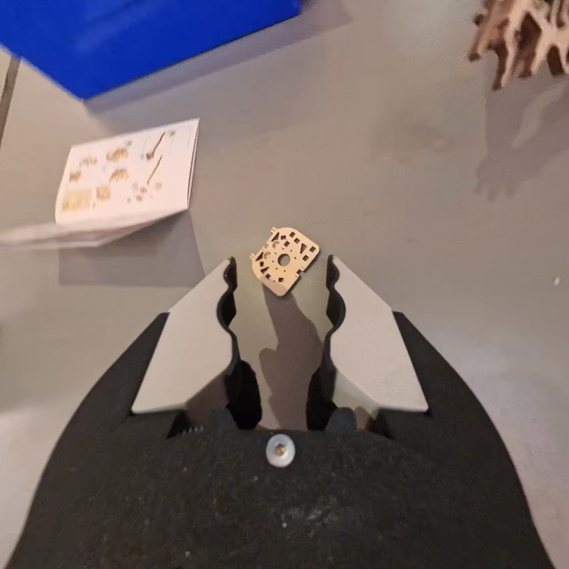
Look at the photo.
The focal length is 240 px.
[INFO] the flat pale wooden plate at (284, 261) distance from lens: 0.18m.
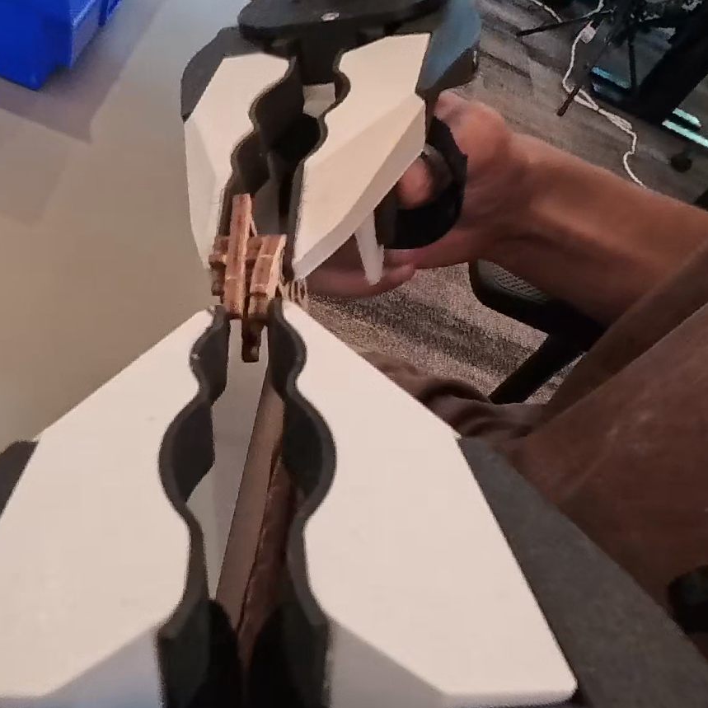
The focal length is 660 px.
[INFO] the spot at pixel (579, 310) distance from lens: 0.40m.
